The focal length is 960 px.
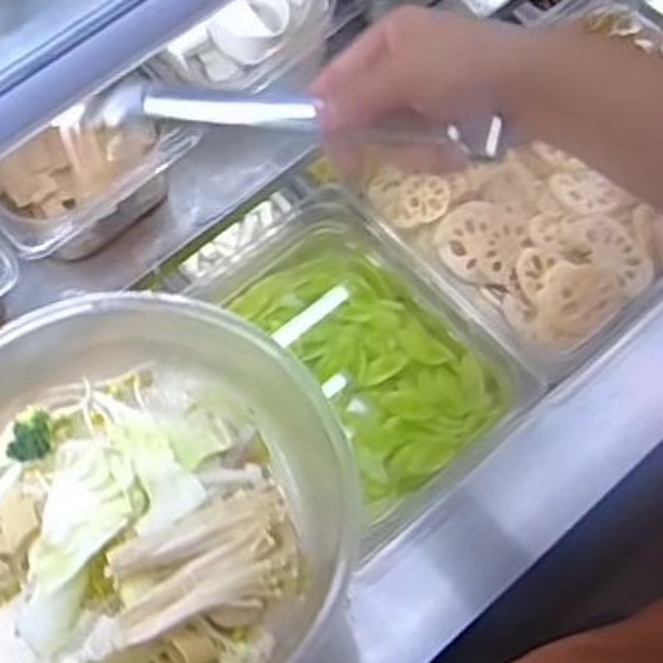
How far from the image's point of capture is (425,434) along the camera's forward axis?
0.95 metres

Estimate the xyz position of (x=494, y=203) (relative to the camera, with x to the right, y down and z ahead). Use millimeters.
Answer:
(173, -136, 1026)

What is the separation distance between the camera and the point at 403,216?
102.1 cm

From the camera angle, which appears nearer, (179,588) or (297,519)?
(179,588)

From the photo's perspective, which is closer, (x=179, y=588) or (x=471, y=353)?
(x=179, y=588)

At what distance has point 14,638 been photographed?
2.014 ft

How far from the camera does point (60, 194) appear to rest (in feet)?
2.52

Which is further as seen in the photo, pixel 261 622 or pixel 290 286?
pixel 290 286

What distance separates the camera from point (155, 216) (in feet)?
2.79

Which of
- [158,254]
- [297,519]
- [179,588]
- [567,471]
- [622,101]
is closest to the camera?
[622,101]

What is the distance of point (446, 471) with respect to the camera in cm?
95.4

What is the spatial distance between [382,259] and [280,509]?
17.66 inches

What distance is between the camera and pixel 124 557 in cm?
58.2

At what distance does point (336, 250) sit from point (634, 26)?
1.502 feet

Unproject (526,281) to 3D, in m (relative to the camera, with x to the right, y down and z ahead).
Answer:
(0.197, -0.050, 0.971)

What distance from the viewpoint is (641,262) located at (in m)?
0.98

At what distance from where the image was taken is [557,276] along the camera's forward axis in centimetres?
96.0

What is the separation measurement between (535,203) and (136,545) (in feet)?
2.02

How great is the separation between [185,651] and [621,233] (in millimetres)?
635

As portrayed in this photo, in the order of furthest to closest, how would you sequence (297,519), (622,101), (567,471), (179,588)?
(567,471)
(297,519)
(179,588)
(622,101)

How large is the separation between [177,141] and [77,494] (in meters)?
0.29

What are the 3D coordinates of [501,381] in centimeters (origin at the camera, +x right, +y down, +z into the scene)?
(17.1, 5.1, 96.9)

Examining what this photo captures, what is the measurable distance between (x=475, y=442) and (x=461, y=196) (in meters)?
0.26
